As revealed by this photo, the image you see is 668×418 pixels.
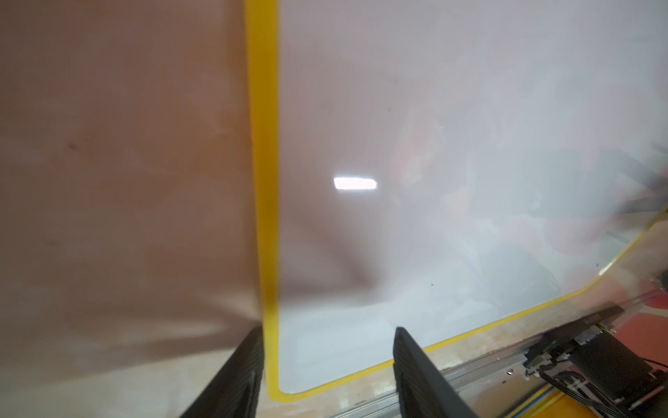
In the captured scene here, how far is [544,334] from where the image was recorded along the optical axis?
0.300 meters

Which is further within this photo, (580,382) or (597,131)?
(580,382)

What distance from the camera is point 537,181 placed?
0.310 ft

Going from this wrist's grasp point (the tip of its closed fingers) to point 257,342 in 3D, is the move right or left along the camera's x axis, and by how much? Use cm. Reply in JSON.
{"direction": "left", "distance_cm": 2.7}

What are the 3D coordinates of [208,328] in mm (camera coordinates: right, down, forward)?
(-44, 41, 83)

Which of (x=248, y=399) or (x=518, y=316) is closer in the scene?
(x=248, y=399)

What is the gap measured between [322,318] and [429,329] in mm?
86

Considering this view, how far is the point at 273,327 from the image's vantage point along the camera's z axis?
96 mm

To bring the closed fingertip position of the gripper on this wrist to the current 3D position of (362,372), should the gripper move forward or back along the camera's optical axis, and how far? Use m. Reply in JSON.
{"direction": "forward", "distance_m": 0.057}

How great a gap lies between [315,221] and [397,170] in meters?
0.029

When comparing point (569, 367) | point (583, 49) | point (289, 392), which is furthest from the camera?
point (569, 367)

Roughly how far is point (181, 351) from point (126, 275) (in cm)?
3.9

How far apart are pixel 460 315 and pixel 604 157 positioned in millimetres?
107

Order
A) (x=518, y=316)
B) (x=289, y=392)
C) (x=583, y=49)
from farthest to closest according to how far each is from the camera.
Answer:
(x=518, y=316)
(x=289, y=392)
(x=583, y=49)

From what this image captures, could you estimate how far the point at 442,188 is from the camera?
8.0 centimetres

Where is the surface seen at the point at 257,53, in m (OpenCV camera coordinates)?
(-0.014, -0.027, 0.044)

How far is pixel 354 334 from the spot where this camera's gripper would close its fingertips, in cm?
3.1

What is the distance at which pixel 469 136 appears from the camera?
71 mm

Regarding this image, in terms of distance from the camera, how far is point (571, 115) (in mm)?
79

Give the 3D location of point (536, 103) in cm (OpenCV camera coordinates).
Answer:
(6.3, -2.9, 7.2)

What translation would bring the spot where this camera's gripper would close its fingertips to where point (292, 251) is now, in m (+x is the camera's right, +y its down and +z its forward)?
(-0.013, -0.036, -0.018)

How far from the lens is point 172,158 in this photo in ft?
0.166

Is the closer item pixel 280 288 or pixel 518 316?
pixel 280 288

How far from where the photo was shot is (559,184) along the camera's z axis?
101 mm

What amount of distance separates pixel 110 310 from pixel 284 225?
0.054m

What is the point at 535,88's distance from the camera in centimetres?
6.8

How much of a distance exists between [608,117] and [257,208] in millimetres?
129
